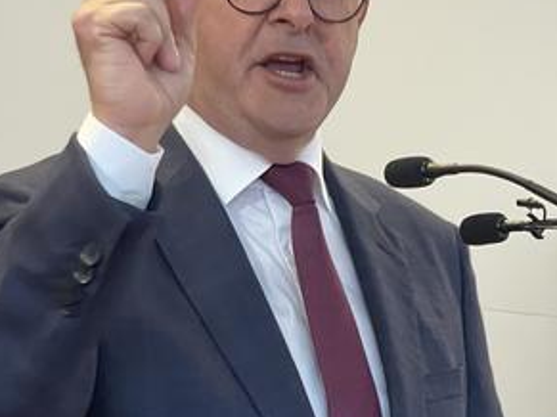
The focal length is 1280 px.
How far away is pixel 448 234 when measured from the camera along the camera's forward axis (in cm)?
142

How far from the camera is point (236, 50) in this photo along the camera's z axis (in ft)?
3.94

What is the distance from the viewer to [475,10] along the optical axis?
14.1 feet

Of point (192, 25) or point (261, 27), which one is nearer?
point (192, 25)

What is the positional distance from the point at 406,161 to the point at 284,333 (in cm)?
74

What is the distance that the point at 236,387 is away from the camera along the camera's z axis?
1.05 meters

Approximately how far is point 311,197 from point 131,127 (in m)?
0.36

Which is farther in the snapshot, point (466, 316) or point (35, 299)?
point (466, 316)

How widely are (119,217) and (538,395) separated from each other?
3467 millimetres

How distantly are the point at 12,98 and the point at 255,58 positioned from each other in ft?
7.27

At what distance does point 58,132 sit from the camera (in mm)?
3364

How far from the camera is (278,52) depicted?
47.3 inches

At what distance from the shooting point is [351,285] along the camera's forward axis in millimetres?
1233

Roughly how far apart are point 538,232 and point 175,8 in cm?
103

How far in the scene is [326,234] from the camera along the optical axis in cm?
126

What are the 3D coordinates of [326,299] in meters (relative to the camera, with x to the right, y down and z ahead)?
(0.04, 0.08, 1.16)

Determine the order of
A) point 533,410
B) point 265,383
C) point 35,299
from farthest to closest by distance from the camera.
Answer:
point 533,410
point 265,383
point 35,299

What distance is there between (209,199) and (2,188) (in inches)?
7.2

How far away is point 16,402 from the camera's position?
89cm

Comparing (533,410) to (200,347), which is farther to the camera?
(533,410)

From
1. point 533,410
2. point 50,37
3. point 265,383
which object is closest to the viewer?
point 265,383

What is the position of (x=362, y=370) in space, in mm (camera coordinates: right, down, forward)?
(74, 143, 1140)

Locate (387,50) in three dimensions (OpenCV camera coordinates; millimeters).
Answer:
(347, -502, 4070)
